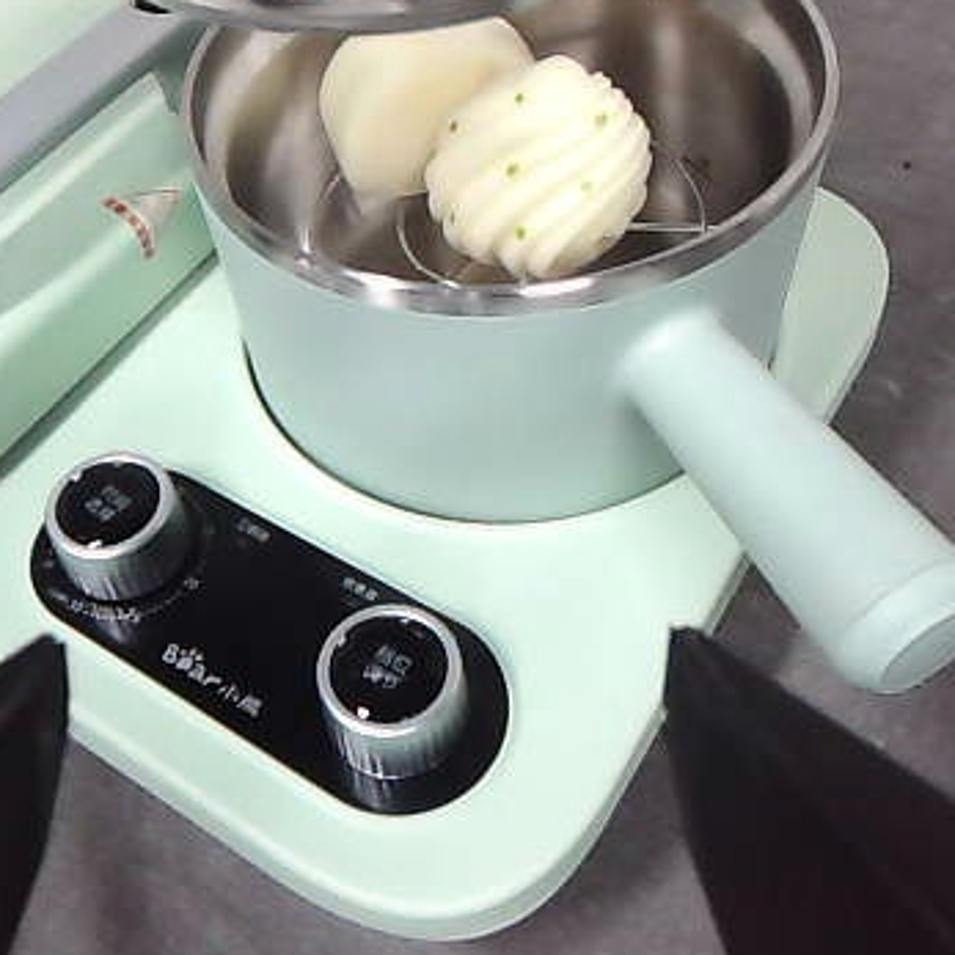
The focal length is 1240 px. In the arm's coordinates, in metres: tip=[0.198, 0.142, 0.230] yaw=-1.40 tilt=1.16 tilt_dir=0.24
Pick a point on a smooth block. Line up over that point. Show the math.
Smooth block: at (403, 100)
Where the gripper would land: below the picture
Gap right in the picture ≈ -0.001 m
Gap up in the picture ≈ 0.217 m
Picture right, in the arm's axes = (cos(yaw), sin(yaw)) = (cos(-1.40), sin(-1.40)) = (0.170, -0.985)
Picture up, in the arm's axes = (-sin(yaw), cos(yaw)) = (0.985, 0.170)
Move = gap right × picture right + gap up × picture up = -0.001 × (0.170, -0.985) + 0.217 × (0.985, 0.170) = (0.214, 0.038) m
Target = tip + move = (0.198, 0.142) + (0.214, 0.038) = (0.412, 0.180) m
Distance to move = √(0.214² + 0.038²) = 0.217 m
Already lined up (within 0.02 m)? 0.217 ≥ 0.02, so no
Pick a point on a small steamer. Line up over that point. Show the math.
Small steamer: at (521, 353)
Where the gripper would land: below the picture
Gap right in the picture ≈ 0.022 m
Gap up in the picture ≈ 0.127 m
Picture right, in the arm's axes = (cos(yaw), sin(yaw)) = (cos(-1.40), sin(-1.40)) = (0.170, -0.985)
Picture up, in the arm's axes = (-sin(yaw), cos(yaw)) = (0.985, 0.170)
Move = gap right × picture right + gap up × picture up = 0.022 × (0.170, -0.985) + 0.127 × (0.985, 0.170) = (0.129, 0.000) m
Target = tip + move = (0.198, 0.142) + (0.129, 0.000) = (0.327, 0.142) m
Distance to move = √(0.129² + 0.000²) = 0.129 m
Already lined up (within 0.02 m)? 0.129 ≥ 0.02, so no
